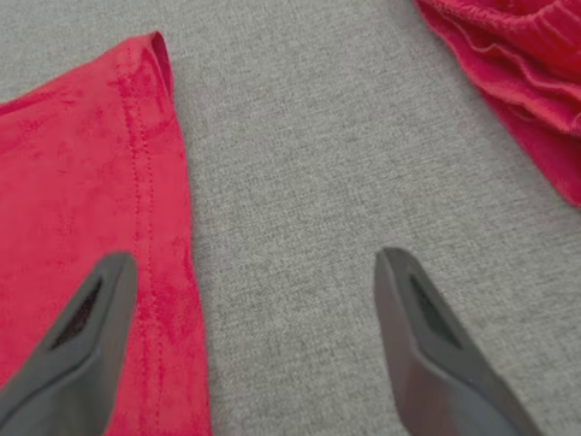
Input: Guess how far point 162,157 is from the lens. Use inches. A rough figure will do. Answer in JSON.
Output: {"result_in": 7}
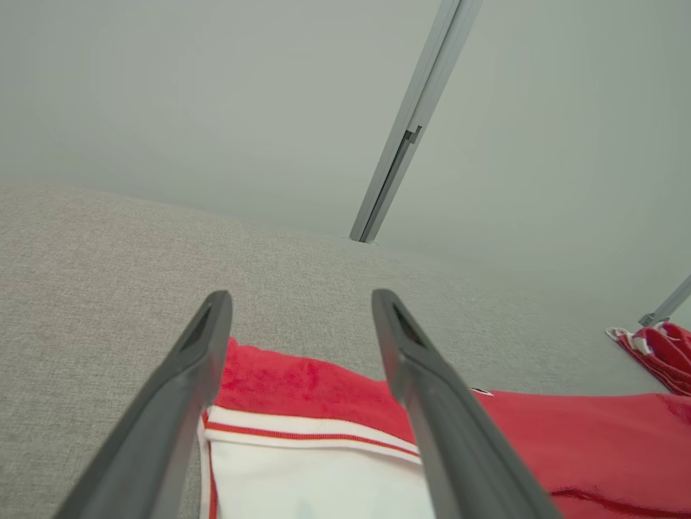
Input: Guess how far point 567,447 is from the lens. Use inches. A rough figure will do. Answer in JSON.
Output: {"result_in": 10}
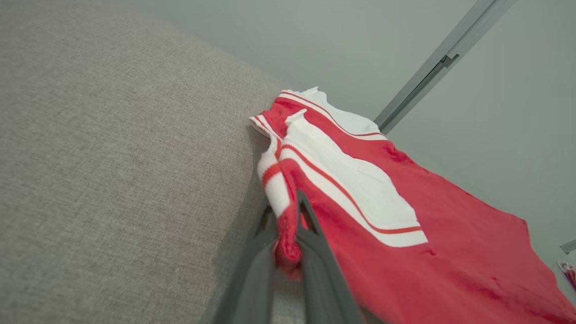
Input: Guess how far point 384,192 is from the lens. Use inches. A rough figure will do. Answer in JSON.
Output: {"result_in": 9}
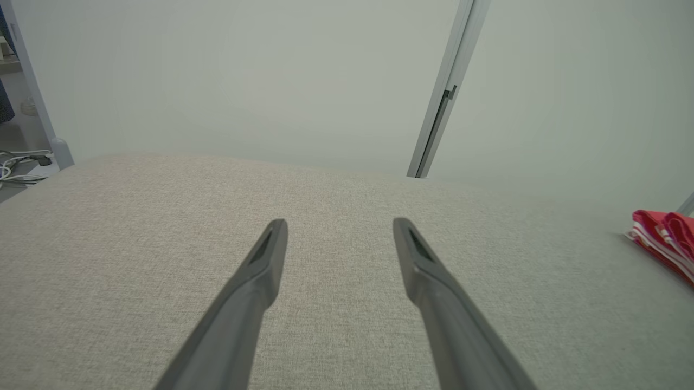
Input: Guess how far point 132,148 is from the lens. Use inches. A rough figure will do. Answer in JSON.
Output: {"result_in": 26}
